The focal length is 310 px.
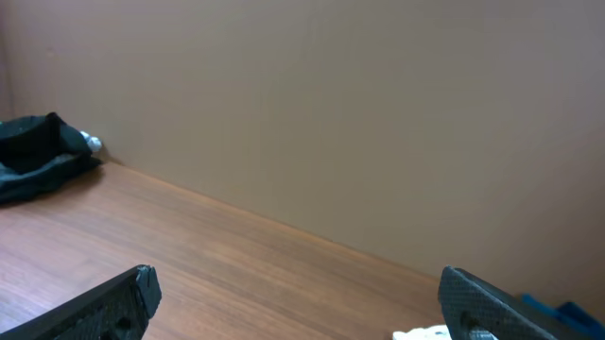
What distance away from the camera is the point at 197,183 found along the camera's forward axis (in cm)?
71.7

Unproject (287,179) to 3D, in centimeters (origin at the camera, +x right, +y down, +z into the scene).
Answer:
(-2.4, 2.3, 63.2)

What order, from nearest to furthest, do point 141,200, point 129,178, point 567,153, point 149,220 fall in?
point 567,153 < point 149,220 < point 141,200 < point 129,178

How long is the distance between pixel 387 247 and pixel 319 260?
143 millimetres

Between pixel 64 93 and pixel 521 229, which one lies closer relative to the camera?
pixel 521 229

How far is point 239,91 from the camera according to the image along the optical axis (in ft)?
1.971

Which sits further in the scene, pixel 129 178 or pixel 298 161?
pixel 129 178

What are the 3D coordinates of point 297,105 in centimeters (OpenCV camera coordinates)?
(-0.5, -11.8, 57.2)

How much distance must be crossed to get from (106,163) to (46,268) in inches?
15.30

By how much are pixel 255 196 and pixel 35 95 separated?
66.9 cm

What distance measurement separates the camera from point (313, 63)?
1.751 ft

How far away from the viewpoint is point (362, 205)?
59.6 cm

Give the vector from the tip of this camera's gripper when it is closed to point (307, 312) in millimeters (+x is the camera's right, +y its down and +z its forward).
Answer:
(12, 178, 358)

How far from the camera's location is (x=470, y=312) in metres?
0.080

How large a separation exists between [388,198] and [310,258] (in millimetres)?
184

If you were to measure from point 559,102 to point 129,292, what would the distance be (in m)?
0.562

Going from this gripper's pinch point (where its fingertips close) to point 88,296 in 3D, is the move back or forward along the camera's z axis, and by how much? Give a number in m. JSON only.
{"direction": "back", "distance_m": 0.026}

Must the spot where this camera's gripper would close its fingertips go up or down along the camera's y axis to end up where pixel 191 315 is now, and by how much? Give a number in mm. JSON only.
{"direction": "down", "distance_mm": 162}

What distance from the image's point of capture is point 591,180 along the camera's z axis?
45.6 centimetres

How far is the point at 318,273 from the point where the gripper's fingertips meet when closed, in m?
0.468

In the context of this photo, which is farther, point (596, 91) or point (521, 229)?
point (521, 229)

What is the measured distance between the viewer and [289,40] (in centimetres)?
53.4

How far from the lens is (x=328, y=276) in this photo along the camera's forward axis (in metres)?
0.535

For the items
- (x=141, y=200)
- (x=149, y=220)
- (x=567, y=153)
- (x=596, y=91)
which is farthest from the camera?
(x=141, y=200)

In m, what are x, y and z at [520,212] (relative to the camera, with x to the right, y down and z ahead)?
(0.366, 0.072, 0.504)

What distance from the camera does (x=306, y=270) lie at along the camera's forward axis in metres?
0.540

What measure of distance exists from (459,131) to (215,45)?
465 millimetres
